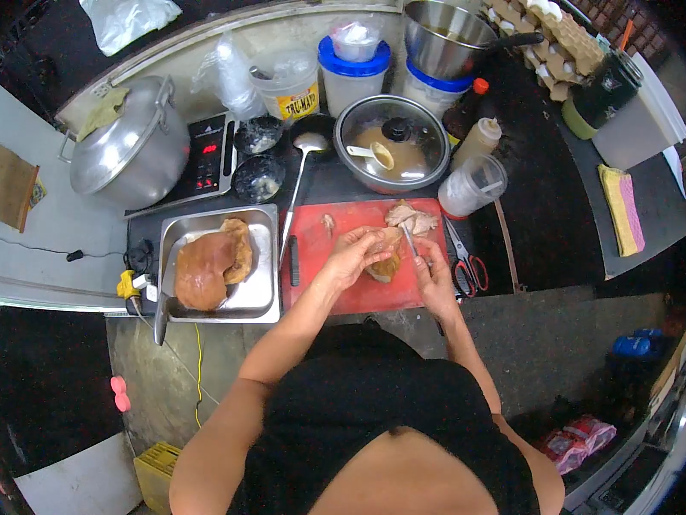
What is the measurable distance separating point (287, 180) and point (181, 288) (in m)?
0.35

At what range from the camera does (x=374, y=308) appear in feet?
1.91

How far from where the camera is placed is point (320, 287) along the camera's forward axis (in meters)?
0.38

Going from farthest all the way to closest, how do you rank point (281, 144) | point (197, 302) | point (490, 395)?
point (281, 144)
point (197, 302)
point (490, 395)

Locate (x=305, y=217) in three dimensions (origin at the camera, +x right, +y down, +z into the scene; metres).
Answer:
(-0.087, -0.095, 0.614)

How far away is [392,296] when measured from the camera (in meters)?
0.58

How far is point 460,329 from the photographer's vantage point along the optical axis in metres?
0.36

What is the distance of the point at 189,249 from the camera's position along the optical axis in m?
0.53

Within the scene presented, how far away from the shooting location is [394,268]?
58.5 cm

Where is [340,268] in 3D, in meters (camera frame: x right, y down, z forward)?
(-0.004, 0.016, 0.384)

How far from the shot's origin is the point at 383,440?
195 millimetres

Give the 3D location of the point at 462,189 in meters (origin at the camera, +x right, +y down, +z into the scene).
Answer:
(0.248, -0.142, 0.496)

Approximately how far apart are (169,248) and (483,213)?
843 mm

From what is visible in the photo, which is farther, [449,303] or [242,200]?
[242,200]

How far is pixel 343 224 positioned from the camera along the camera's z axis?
61.9 centimetres

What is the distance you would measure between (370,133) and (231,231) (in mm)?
465

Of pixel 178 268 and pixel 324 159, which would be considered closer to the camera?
pixel 178 268

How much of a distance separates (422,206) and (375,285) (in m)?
0.23

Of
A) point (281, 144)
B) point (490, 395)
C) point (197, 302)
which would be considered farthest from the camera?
point (281, 144)

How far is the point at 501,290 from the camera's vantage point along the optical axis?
585 millimetres

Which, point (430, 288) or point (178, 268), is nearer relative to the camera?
point (430, 288)

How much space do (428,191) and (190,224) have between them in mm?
618

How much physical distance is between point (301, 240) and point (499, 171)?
477 millimetres
